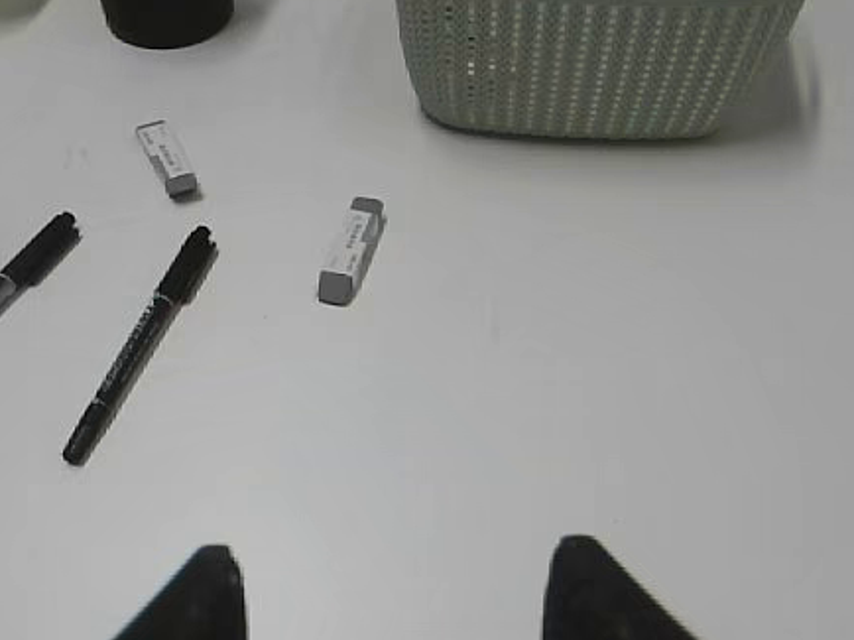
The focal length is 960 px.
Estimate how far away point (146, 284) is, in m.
0.461
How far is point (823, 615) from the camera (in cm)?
36.4
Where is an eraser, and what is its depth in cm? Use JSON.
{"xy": [349, 249], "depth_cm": 46.1}
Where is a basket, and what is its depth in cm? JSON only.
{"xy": [603, 62], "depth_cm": 47.5}
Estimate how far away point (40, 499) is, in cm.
39.3
